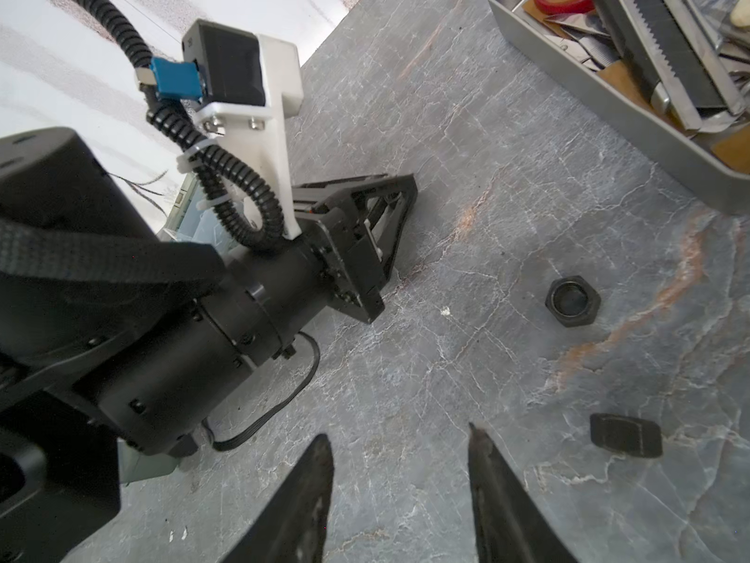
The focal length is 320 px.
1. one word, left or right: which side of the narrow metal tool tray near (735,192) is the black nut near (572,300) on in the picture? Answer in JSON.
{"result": "left"}
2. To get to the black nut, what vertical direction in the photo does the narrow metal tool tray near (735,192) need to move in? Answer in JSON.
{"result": "down"}
